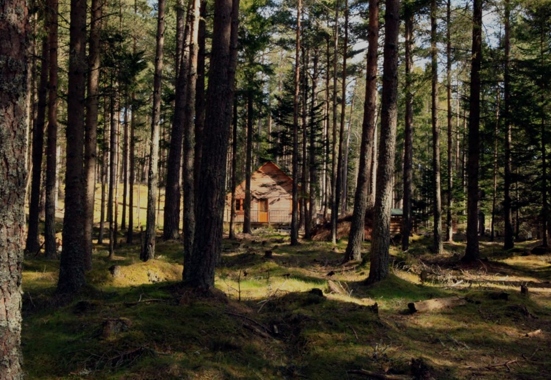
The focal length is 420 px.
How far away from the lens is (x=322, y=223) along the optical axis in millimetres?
26152

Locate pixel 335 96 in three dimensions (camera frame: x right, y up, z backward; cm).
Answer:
(349, 540, -2447)

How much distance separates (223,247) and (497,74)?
635 inches

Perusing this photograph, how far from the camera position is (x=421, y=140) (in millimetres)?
47329

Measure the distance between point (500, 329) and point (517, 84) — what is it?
19.8 m

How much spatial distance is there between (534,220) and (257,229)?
19.7m

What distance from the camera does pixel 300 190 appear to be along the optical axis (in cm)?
3101

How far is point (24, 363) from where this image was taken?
5.02 m

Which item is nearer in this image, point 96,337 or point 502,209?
point 96,337

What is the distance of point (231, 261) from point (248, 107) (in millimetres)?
14321

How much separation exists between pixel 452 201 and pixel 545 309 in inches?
991

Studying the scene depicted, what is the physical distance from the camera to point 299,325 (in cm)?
745

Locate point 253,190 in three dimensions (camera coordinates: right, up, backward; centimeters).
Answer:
(-206, -4, -3893)

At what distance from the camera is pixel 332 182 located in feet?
89.4

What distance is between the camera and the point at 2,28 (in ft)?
13.7

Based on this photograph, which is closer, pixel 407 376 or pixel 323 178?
pixel 407 376

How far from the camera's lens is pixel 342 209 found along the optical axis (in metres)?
33.7

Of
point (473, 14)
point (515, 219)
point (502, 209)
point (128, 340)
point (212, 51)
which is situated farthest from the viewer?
point (515, 219)

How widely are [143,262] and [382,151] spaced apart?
23.8ft

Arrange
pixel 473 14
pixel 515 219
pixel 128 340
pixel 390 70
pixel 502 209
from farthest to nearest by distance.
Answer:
1. pixel 515 219
2. pixel 502 209
3. pixel 473 14
4. pixel 390 70
5. pixel 128 340

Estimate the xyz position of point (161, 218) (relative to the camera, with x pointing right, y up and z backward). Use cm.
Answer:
(-1227, -310, -4549)

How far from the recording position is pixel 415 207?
27390mm
